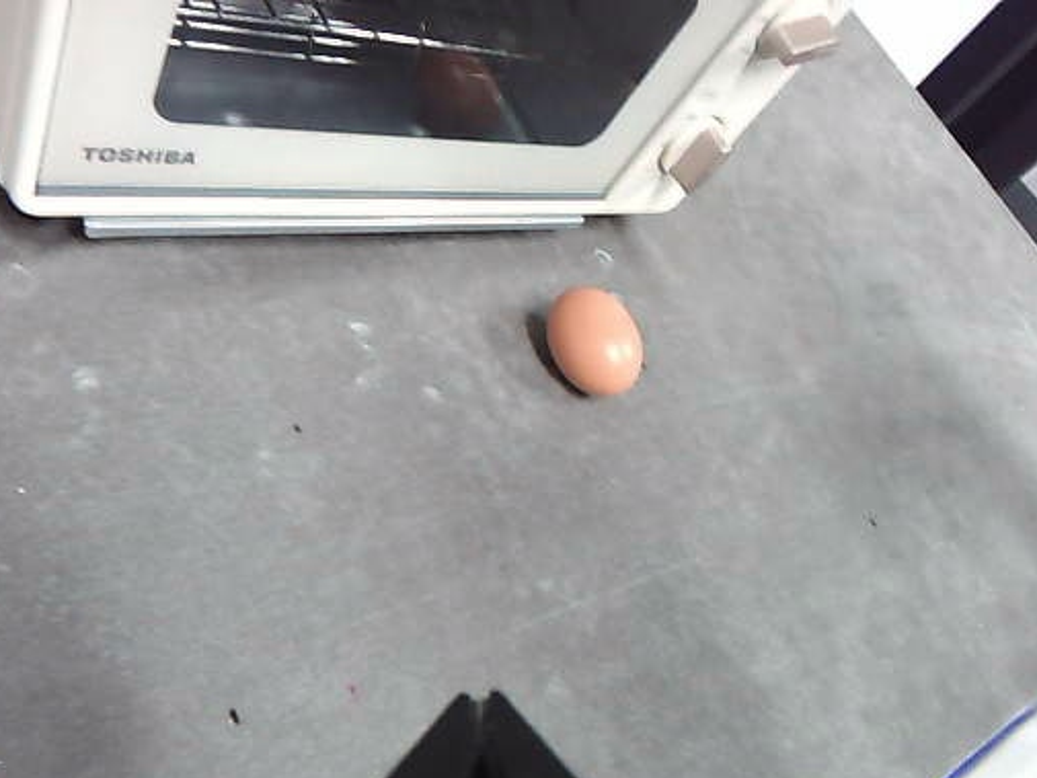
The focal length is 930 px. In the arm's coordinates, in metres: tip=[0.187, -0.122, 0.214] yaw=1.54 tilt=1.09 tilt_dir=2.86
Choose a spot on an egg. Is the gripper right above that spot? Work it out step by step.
Egg: at (594, 341)
Where the gripper would land: below the picture
Gap right in the picture: about 0.133 m
Gap up in the picture: about 0.289 m
Picture right, in the arm's axes = (cos(yaw), sin(yaw)) = (cos(1.54), sin(1.54)) = (0.031, 1.000)
Picture up, in the arm's axes = (-sin(yaw), cos(yaw)) = (-1.000, 0.031)
Move = gap right * picture right + gap up * picture up = 0.133 * (0.031, 1.000) + 0.289 * (-1.000, 0.031) = (-0.285, 0.142) m
New position = tip + move = (0.187, -0.122) + (-0.285, 0.142) = (-0.098, 0.020) m
Distance to move = sqrt((-0.285)^2 + 0.142^2) = 0.318 m
Lined up (within 0.02 m)? 0.318 >= 0.02, so no
